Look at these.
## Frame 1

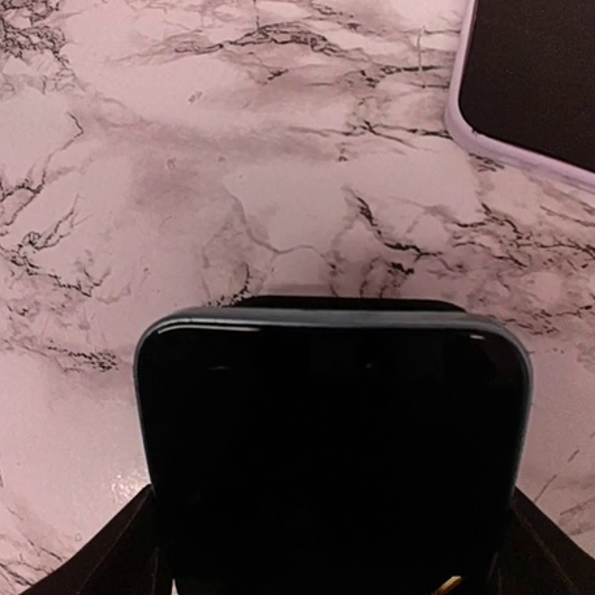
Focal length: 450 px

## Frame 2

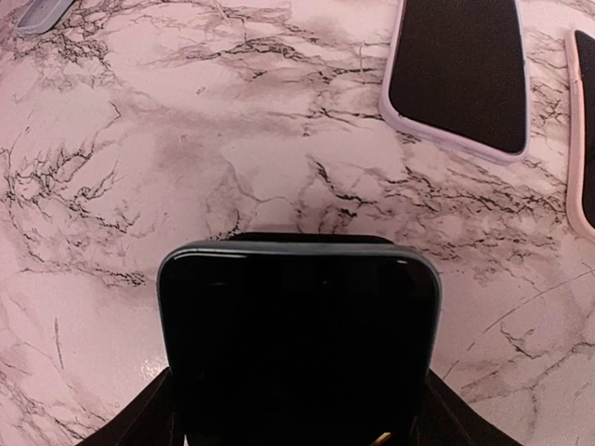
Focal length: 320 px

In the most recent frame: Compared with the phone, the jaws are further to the left in the image.
